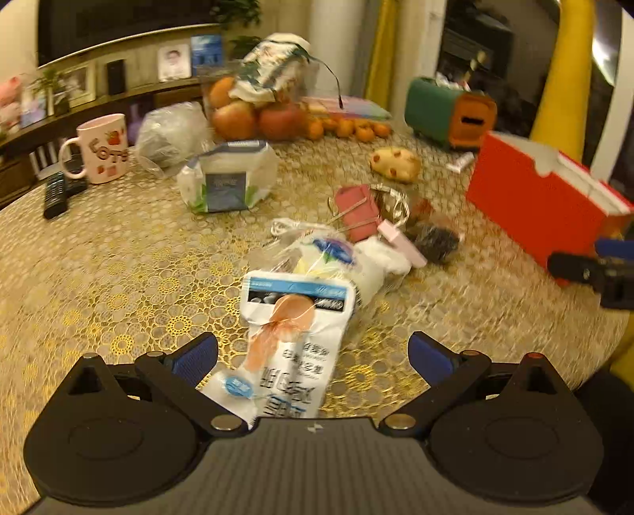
> Which sits in front relative to the camera, point x=106, y=380 or point x=84, y=292?
Point x=106, y=380.
> Which sits in front relative to the camera, point x=319, y=100 or point x=130, y=118?
Point x=319, y=100.
> Which sits in front relative to the camera, point x=440, y=149 or point x=126, y=321?
Point x=126, y=321.
> Give me the depth of point x=161, y=290.
Approx. 9.0 inches.
